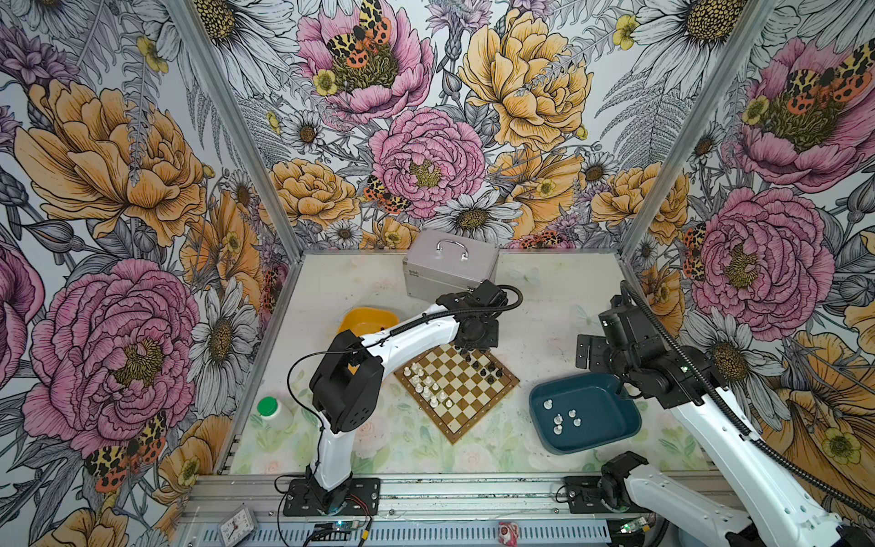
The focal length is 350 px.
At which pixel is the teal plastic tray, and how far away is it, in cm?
(569, 416), 86.4 cm
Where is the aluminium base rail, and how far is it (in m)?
(523, 495), 0.768 m
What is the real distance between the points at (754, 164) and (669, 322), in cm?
47.8
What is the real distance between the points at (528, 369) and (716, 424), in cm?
53.8
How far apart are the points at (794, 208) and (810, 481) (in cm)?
55.0
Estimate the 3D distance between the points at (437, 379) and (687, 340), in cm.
71.0
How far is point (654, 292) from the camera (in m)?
1.13
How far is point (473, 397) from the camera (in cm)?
88.7
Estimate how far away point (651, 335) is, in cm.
52.6
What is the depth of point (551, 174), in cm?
105.9
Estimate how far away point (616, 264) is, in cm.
123.4
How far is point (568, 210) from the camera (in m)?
1.16
